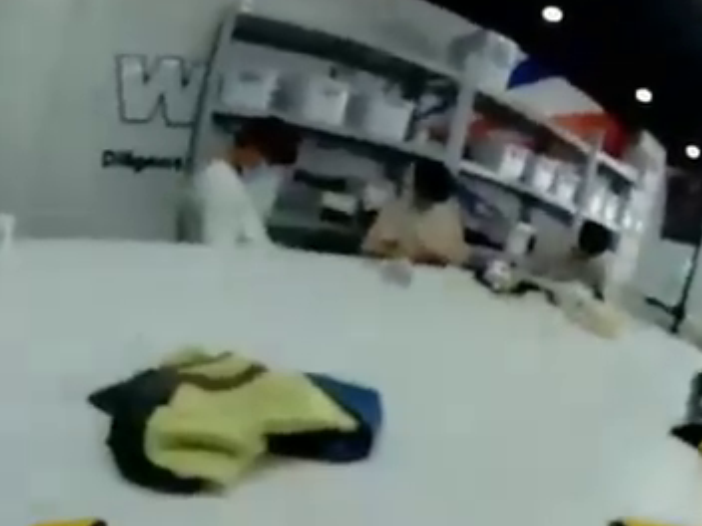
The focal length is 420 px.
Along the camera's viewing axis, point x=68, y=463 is 222 millimeters out.
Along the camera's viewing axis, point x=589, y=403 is 484 millimeters out.
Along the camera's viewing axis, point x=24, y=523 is 165 millimeters out.
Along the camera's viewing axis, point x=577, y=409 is 462 millimeters out.
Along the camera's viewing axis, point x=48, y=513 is 179 millimeters out.
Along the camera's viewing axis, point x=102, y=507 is 201 millimeters out.
